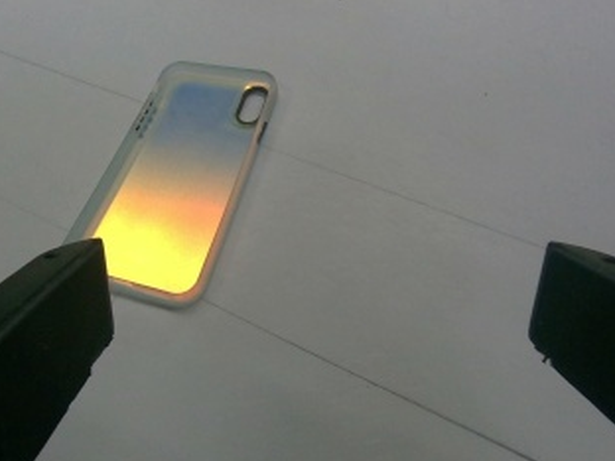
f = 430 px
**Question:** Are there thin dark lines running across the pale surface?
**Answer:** Yes, there are

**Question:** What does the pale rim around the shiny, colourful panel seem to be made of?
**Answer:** Plastic or rubber

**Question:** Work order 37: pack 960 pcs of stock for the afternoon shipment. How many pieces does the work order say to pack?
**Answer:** 960 pcs

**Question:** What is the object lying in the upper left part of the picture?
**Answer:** A phone case

**Question:** Taking depth into account, what's the distance between the case located at (178,184) and the spot at (274,42)?
**Answer:** Approximately 125 mm

**Question:** Work out how far the case located at (178,184) is from the camera's viewpoint.
**Answer:** Approximately 230 mm

